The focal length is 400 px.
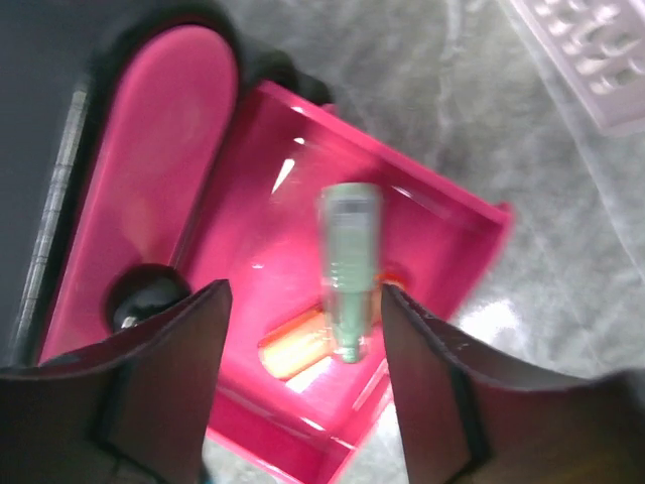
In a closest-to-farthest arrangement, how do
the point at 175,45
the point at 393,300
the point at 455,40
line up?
the point at 175,45, the point at 393,300, the point at 455,40

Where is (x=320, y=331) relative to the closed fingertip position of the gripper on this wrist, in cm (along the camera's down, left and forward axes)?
(2.7, -0.6, 5.3)

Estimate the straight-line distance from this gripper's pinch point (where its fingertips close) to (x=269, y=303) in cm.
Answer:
7.1

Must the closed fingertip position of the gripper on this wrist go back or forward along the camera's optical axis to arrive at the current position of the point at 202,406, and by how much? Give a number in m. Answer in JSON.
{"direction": "back", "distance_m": 0.023}

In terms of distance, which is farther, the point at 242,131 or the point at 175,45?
the point at 242,131

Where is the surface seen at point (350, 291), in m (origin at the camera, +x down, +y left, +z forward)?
(0.020, -0.013, 0.171)

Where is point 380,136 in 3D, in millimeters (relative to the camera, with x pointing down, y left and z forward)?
(-69, -38, 252)

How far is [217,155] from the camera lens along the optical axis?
5.97 inches

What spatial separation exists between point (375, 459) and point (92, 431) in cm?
27.2

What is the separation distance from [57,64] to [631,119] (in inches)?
8.96

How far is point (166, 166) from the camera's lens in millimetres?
122

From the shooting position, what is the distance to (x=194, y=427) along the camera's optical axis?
0.119 meters

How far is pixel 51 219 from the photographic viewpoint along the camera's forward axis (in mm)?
102

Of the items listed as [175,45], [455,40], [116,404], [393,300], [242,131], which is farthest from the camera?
[455,40]

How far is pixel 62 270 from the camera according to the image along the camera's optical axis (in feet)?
0.360

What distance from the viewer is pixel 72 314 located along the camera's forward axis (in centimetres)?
11.9

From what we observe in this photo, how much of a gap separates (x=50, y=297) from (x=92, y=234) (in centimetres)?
2.3

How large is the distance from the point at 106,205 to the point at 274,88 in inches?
3.31

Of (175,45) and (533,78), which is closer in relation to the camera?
(175,45)

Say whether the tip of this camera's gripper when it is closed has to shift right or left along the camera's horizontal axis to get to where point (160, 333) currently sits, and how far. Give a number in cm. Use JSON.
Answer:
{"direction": "left", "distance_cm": 3.3}

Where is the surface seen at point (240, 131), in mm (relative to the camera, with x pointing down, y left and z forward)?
(-54, 39, 189)

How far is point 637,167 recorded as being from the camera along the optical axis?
8.47 inches

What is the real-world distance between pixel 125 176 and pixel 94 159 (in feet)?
0.033

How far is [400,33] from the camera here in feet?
0.781

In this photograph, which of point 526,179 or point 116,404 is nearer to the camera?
point 116,404

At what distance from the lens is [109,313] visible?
5.08 inches
